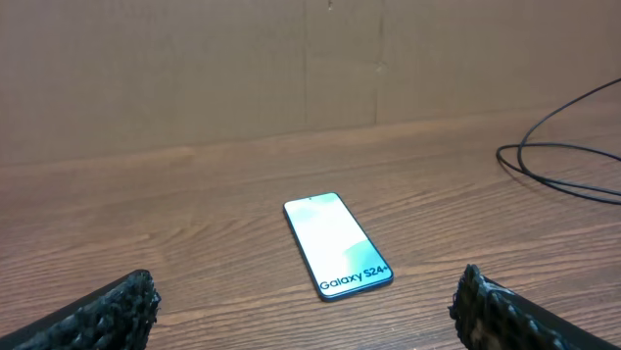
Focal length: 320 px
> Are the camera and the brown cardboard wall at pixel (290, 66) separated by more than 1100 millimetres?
nope
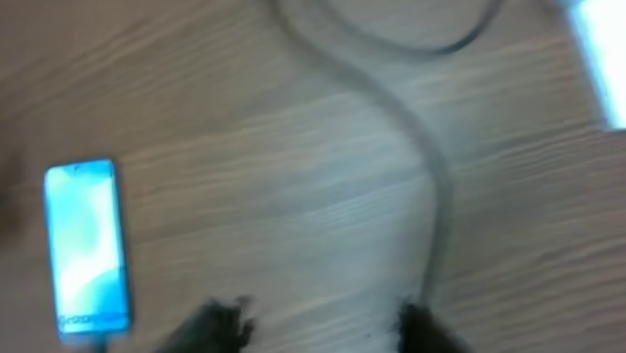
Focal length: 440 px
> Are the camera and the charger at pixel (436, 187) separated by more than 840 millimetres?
nope
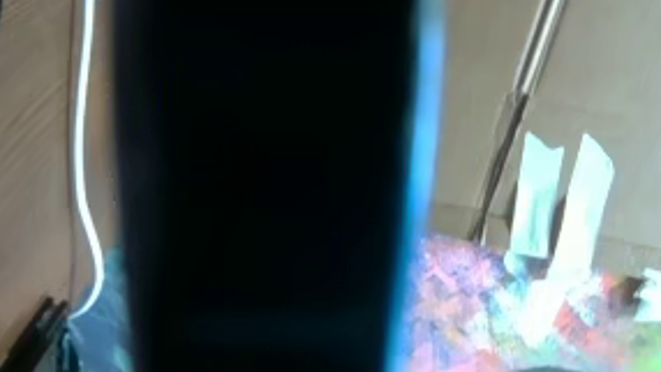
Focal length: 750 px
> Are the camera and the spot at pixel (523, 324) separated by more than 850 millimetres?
yep
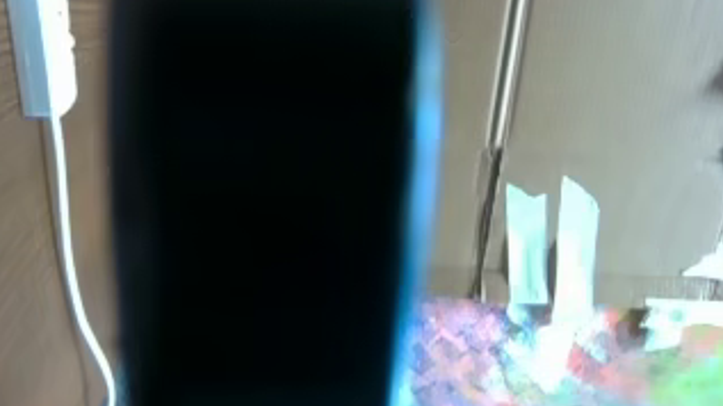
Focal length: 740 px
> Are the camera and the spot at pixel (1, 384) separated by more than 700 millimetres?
nope
